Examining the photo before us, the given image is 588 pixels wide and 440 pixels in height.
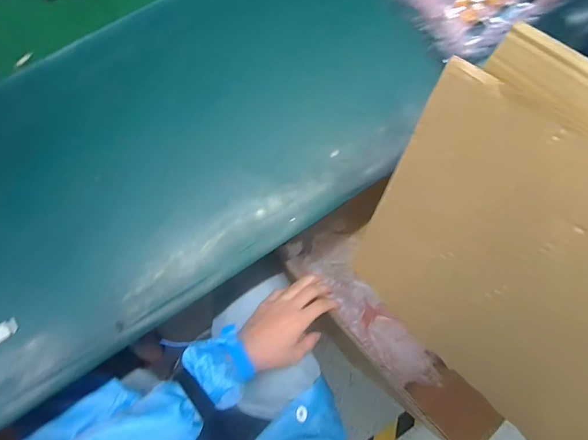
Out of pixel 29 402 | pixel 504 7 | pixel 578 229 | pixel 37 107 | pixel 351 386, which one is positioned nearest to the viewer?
pixel 578 229

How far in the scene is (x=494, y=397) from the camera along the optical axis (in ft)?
1.456

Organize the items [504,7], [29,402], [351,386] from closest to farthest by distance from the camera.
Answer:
[29,402], [504,7], [351,386]

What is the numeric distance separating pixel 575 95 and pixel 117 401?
62.8 cm

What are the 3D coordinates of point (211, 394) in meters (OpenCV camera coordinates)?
(-0.101, 0.206, 0.462)

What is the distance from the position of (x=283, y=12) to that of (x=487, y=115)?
323 millimetres

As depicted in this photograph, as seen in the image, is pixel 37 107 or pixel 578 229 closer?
pixel 578 229

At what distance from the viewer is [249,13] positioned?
1.559 ft

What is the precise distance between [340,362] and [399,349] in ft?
1.251

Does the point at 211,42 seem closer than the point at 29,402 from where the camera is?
No

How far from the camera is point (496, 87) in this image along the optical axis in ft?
0.949

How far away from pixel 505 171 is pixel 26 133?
1.732 feet

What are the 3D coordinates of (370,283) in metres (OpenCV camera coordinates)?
(0.092, 0.077, 0.487)

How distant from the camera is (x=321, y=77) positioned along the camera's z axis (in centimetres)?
54.6

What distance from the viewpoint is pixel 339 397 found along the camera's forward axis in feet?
3.597

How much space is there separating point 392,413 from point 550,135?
101.2 centimetres

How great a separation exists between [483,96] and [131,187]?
0.412 m

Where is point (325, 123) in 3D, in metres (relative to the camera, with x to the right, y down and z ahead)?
(0.046, -0.148, 0.572)

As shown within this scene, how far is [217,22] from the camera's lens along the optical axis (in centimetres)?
46.3

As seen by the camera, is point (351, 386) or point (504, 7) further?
point (351, 386)

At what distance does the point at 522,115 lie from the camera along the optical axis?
0.283m

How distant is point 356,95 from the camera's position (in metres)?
0.562

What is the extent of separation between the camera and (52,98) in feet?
1.448
